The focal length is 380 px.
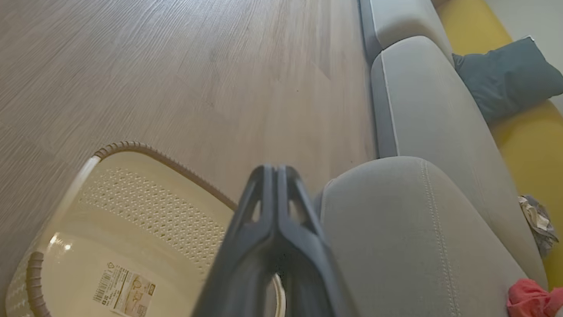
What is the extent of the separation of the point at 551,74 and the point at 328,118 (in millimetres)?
1179

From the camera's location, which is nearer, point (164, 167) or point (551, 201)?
point (164, 167)

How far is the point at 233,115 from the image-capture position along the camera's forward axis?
0.880m

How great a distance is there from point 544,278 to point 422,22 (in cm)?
118.4

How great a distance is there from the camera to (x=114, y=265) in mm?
527

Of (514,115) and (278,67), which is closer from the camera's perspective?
(278,67)

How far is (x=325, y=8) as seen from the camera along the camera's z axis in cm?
174.9

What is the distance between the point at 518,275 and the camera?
734 mm

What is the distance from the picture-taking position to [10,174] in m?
0.478

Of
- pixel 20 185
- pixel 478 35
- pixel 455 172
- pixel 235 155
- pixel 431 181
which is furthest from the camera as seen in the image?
pixel 478 35

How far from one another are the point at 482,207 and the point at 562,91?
1.040 meters

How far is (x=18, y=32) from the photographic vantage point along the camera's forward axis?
556mm

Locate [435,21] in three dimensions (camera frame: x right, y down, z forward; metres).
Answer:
(0.852, -0.760, 2.025)

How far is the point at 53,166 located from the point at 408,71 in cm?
138.3

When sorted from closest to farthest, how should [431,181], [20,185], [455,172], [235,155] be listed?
1. [20,185]
2. [431,181]
3. [235,155]
4. [455,172]

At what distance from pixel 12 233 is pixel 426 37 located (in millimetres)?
1795

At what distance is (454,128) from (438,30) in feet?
2.835

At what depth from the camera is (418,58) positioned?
156.0 centimetres

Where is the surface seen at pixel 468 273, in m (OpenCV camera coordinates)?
(0.282, 0.174, 0.578)

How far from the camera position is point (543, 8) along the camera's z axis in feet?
7.635

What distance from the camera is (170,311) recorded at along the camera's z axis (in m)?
0.564

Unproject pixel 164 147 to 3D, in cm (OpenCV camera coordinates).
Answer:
(-21.1, -2.1, 68.2)
